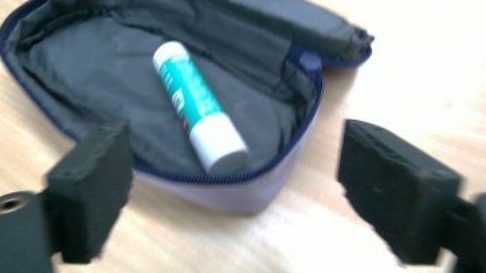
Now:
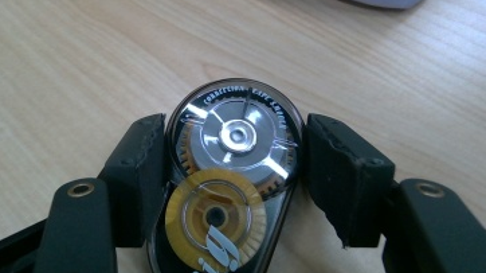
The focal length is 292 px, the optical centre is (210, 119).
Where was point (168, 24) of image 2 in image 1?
hidden
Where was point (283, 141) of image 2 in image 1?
out of view
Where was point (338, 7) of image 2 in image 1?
[202, 210]
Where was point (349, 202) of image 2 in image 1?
on the gripper
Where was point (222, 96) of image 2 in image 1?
out of view
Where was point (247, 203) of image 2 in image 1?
out of view
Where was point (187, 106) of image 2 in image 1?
out of view
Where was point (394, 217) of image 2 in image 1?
on the gripper
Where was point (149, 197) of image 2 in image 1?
on the gripper
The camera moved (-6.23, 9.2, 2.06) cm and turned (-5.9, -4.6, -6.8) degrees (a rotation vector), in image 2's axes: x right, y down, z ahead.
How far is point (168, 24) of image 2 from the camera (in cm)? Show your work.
Same point in image 1: hidden, so can't triangulate
Depth ≈ 14.9 cm
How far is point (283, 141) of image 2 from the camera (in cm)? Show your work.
Same point in image 1: out of view, so can't triangulate
Depth ≈ 8.9 cm
